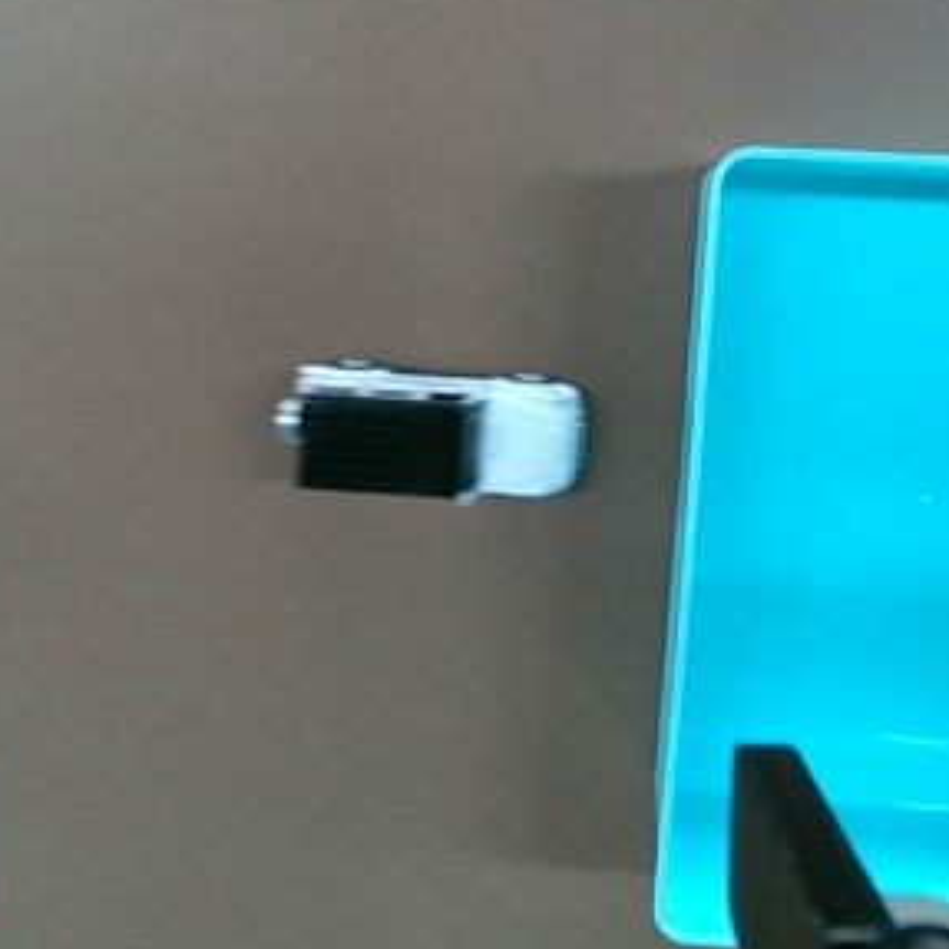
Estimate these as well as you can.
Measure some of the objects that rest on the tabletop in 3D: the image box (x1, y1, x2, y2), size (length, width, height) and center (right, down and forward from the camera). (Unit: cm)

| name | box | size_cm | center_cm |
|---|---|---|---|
| white toy car | [274, 360, 589, 503] | [13.2, 5.0, 5.1] | [-1.6, -2.2, 56.7] |

